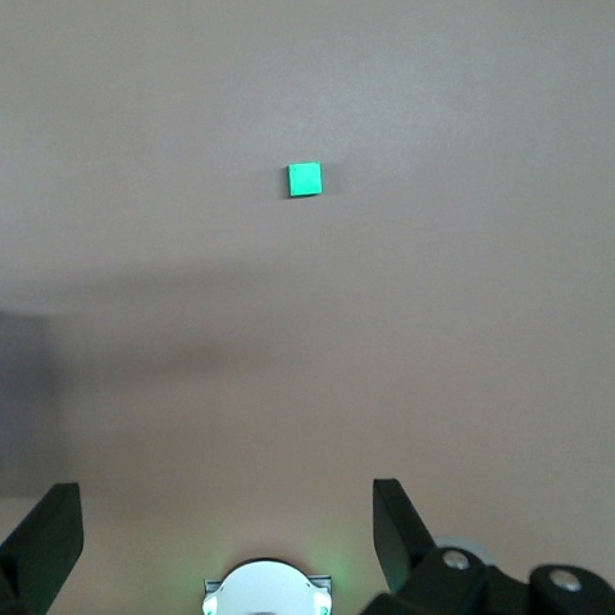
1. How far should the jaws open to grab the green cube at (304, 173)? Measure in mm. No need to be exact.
about 36 millimetres
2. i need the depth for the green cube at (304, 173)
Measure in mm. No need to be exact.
about 555 millimetres
